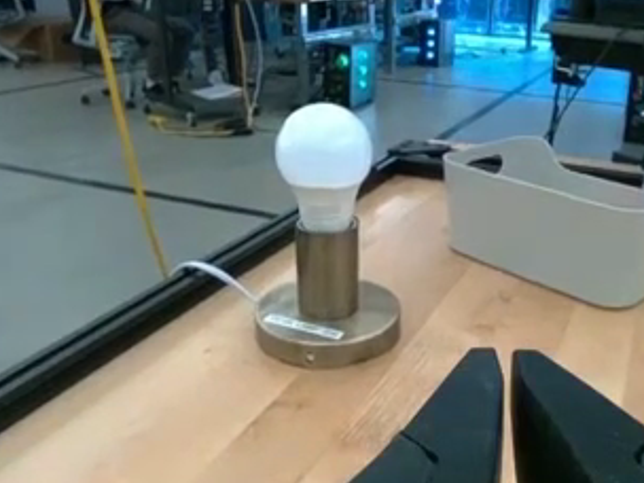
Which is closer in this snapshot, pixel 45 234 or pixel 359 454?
pixel 359 454

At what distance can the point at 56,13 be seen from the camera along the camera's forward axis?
5.58m

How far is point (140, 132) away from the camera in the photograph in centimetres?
434.1

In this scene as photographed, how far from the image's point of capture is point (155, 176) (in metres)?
3.48

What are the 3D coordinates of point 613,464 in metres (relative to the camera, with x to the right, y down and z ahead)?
(0.029, 0.022, 0.064)

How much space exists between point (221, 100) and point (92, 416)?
156.15 inches

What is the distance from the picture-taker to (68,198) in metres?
3.24

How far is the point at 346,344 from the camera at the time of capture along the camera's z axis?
434 millimetres

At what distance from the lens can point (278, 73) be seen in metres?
4.65

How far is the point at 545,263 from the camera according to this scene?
51.8 cm

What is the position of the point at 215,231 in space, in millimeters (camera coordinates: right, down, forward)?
(-408, -36, 2836)

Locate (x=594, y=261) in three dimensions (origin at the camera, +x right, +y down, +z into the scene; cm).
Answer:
(19.9, 1.5, 47.8)

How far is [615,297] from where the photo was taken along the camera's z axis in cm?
48.0

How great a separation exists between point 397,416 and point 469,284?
0.594 ft

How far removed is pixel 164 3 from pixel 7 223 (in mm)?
1686

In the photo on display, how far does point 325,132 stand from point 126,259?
7.527 feet

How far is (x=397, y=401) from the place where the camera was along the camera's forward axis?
401mm

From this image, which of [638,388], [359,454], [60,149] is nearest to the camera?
[359,454]

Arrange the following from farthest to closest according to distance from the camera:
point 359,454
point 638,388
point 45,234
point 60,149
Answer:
point 60,149, point 45,234, point 638,388, point 359,454

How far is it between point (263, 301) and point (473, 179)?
0.20m

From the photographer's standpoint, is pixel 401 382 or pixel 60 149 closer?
pixel 401 382

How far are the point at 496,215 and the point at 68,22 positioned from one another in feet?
18.35

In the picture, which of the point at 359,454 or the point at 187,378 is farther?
the point at 187,378
